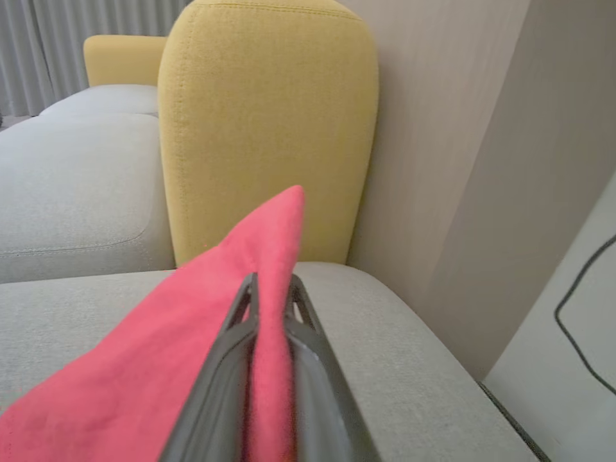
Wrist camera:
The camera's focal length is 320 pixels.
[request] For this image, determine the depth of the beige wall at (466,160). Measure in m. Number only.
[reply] 0.375
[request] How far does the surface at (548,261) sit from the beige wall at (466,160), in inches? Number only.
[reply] 9.7
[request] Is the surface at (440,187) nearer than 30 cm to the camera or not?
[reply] Nope.
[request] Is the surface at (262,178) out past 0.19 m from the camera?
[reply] Yep.
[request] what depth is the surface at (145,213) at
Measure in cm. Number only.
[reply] 57.3
